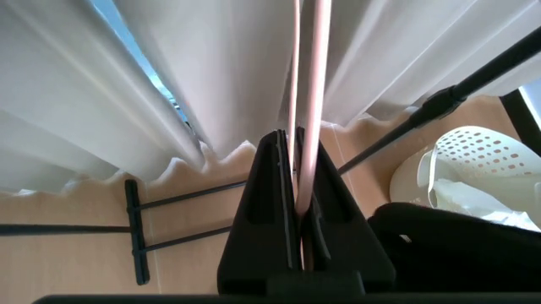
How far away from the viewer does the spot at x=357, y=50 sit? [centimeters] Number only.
76.0

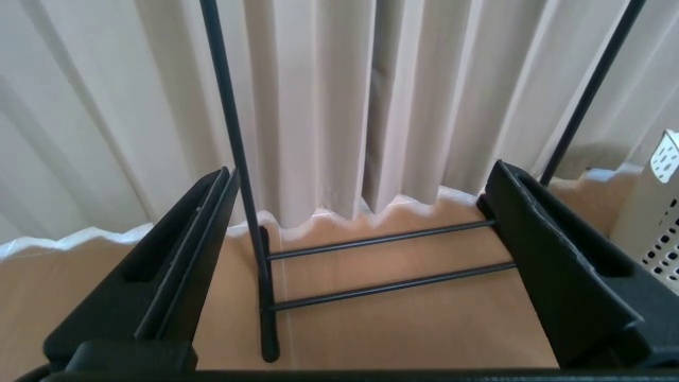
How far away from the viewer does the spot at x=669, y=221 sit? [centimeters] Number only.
83.4

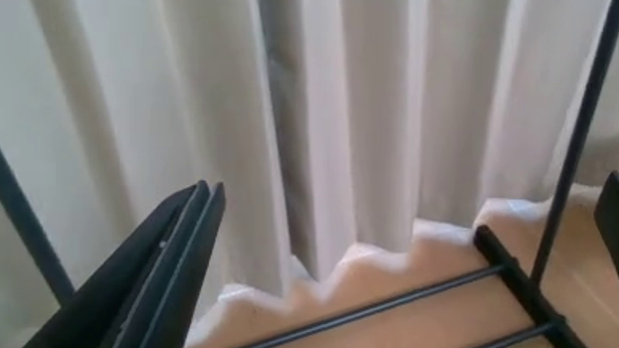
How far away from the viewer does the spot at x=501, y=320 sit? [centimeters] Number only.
98.8

